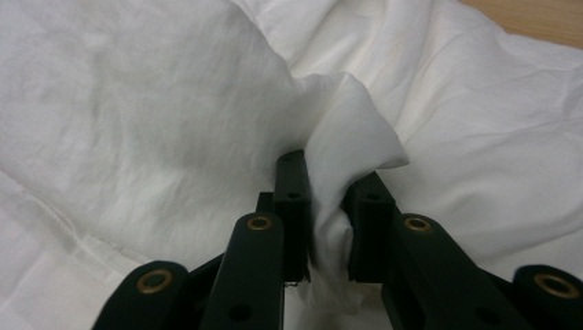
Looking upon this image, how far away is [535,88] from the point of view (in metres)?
0.148

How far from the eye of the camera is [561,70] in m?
0.153

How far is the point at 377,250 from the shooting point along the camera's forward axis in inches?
3.04

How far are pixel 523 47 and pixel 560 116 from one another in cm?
5.1

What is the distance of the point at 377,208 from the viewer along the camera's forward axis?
0.075m

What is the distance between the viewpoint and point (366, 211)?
76 mm

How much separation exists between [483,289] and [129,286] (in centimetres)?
6.5

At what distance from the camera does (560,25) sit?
0.167 meters

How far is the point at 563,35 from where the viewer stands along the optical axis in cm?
16.3

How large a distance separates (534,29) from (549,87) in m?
0.042

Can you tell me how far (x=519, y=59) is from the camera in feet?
0.532

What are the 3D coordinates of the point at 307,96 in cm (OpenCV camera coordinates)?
(0.6, -2.5, 11.0)

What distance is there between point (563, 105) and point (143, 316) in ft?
0.623

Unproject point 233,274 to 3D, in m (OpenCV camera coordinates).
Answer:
(-0.011, 0.021, 0.056)

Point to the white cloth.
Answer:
(139, 103)
